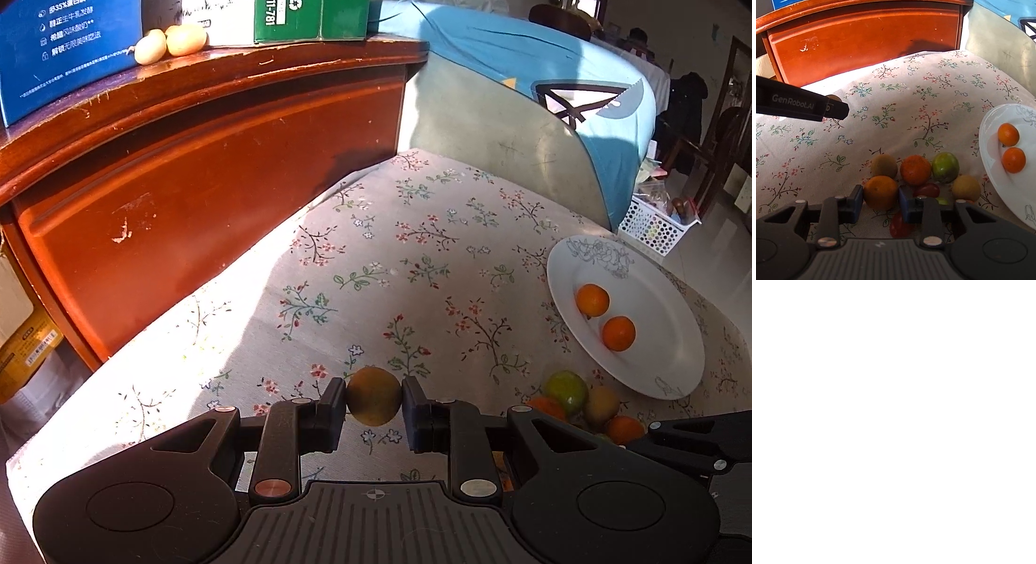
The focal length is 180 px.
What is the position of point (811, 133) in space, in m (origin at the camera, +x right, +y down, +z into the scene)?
(-0.118, -0.010, 0.231)

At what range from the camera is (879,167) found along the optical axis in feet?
0.57

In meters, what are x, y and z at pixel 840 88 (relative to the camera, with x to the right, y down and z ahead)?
(-0.098, -0.093, 0.302)

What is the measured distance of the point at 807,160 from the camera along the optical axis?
201 mm

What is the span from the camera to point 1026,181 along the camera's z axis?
170mm

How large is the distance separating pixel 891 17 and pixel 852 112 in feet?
0.72

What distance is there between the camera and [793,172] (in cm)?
18.7

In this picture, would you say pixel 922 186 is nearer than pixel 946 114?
Yes

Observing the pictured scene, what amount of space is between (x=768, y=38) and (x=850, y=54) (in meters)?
0.18

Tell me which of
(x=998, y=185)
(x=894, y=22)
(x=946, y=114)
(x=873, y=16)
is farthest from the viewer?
(x=894, y=22)

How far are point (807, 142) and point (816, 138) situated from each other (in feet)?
0.05

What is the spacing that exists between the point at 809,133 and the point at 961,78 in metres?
0.28

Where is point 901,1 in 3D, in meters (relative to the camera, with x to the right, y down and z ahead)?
(0.017, -0.278, 0.279)

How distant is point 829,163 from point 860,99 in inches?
4.83

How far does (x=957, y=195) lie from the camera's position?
0.16 meters

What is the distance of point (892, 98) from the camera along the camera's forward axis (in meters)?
0.28

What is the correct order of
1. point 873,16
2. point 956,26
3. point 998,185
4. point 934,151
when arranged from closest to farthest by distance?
point 998,185, point 934,151, point 873,16, point 956,26

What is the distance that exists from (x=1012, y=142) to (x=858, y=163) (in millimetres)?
189

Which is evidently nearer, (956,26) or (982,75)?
(982,75)

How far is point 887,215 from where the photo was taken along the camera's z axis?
157 millimetres

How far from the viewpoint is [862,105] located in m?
0.27

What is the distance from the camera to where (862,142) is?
0.22 metres
